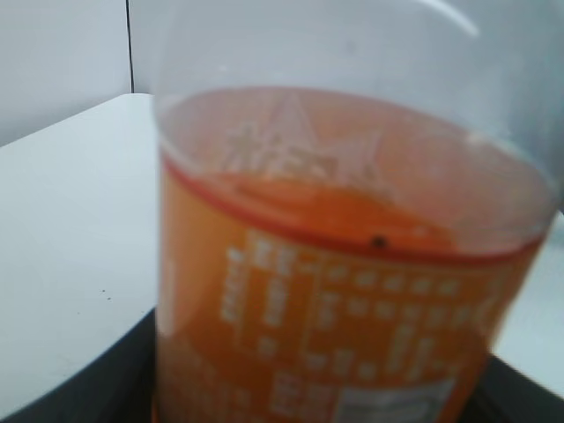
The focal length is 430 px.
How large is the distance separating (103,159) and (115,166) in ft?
0.05

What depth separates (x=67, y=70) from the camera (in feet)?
1.80

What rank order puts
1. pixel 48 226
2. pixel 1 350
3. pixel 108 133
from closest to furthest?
pixel 1 350, pixel 48 226, pixel 108 133

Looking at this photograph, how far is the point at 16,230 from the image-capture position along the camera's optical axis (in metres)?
0.31

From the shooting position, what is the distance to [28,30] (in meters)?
0.49

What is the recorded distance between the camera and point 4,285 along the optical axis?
0.884 ft

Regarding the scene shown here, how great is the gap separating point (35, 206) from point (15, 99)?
0.23m

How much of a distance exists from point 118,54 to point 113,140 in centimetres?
22.0

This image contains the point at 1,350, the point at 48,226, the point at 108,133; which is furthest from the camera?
the point at 108,133

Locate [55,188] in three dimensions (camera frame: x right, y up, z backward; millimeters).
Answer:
(-195, 9, -370)

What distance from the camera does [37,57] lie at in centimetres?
50.8

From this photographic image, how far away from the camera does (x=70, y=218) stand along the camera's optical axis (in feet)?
1.10

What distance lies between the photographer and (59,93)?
54.7cm

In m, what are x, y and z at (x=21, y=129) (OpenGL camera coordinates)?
(-0.306, 0.082, -0.507)

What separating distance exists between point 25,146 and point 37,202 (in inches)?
4.12

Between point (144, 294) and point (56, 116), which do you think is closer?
point (144, 294)

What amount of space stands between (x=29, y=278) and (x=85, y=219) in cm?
7.1

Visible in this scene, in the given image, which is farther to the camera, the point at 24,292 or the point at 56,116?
the point at 56,116

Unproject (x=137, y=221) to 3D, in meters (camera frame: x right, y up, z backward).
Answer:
(-0.119, -0.018, -0.349)

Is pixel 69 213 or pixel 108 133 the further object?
pixel 108 133

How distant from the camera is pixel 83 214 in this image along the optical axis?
0.34 meters

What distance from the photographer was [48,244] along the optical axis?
1.009ft
